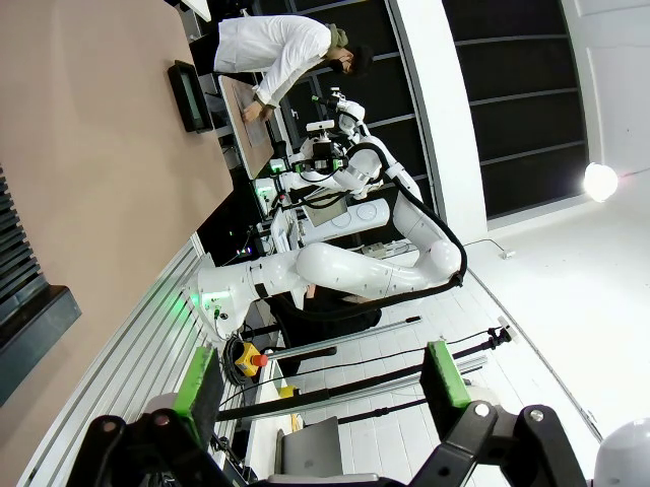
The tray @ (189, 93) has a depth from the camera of 2.7 ft.
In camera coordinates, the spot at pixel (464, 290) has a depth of 13.2 ft.
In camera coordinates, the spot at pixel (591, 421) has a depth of 6.3 ft.
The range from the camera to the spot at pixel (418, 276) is 3.2 ft.
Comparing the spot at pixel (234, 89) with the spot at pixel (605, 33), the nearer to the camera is the spot at pixel (234, 89).
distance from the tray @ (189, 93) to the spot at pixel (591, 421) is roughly 9.8 ft
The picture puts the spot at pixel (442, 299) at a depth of 13.2 ft.
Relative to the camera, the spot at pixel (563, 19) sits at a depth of 12.7 ft.
